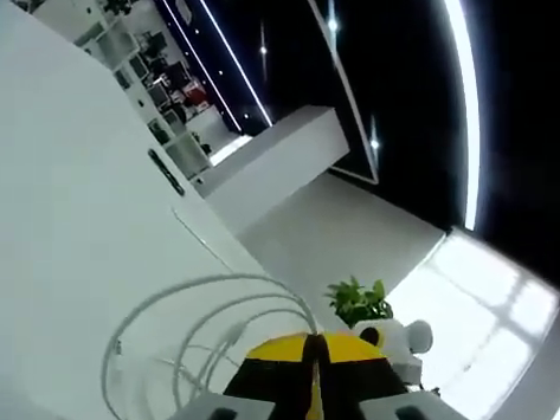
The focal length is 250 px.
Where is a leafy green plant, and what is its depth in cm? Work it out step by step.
Location: (354, 303)
Edges: (335, 309), (384, 293)
Apparent size = √((384 − 335)² + (309 − 293)²) = 52 px
Real size ≈ 21.3 cm
Distance from the camera = focal length × real size / apparent size = 250 × 21.3 / 52 = 102.4 cm
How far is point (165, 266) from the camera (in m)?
0.222
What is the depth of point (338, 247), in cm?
291.2
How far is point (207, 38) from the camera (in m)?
4.229
